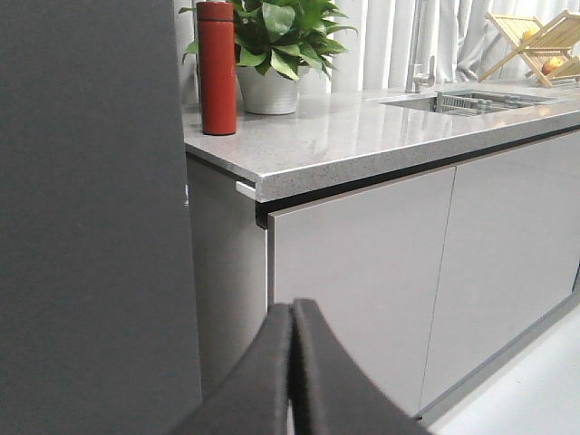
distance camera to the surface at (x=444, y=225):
983 mm
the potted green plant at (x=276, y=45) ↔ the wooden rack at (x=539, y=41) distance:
1475 mm
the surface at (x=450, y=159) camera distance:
954 mm
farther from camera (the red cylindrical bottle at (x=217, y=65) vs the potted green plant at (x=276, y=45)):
the potted green plant
